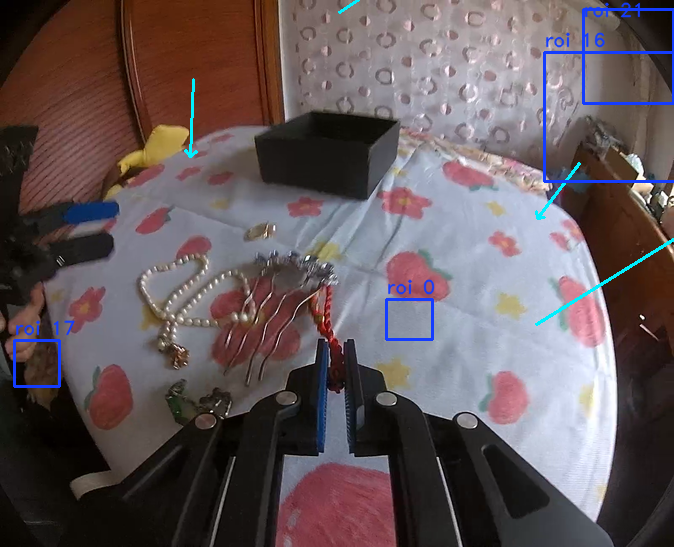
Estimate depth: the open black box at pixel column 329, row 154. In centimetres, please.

About 21.4 cm.

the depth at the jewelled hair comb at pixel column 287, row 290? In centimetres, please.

About 17.2 cm.

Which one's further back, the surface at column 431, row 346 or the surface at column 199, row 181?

The surface at column 199, row 181.

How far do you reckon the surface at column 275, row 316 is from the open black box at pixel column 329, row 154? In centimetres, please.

About 15.2 cm.

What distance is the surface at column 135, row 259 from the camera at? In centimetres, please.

About 19.6 cm.

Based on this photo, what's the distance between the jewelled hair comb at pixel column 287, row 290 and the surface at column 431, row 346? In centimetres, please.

About 9.9 cm.

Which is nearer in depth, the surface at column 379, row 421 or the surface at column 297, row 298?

The surface at column 379, row 421.

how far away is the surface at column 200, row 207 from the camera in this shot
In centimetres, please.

About 24.4 cm.

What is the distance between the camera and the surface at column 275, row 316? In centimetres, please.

About 15.9 cm.

